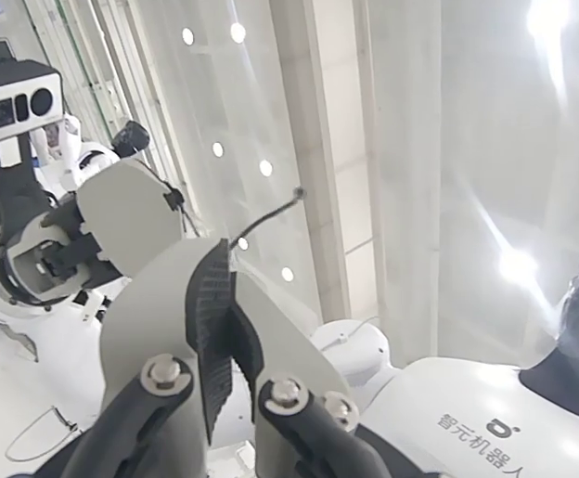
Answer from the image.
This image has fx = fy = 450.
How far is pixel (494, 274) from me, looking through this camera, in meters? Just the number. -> 4.329
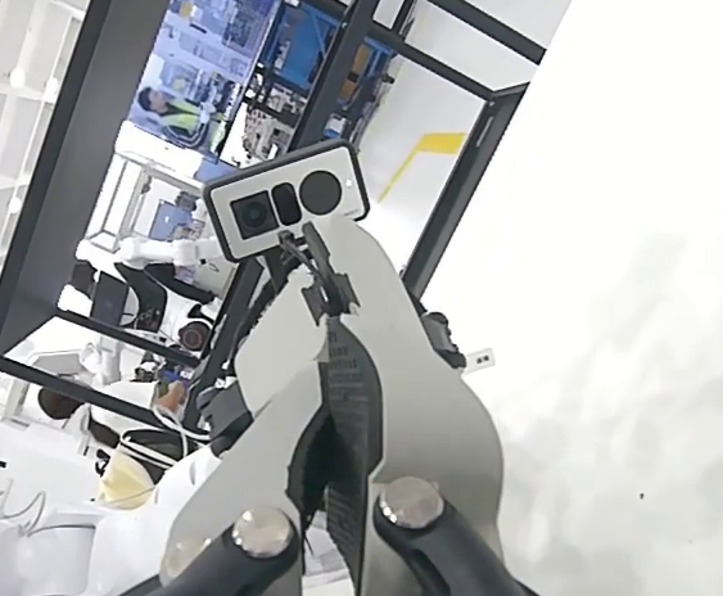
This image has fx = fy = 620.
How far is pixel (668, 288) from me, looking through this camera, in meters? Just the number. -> 0.307
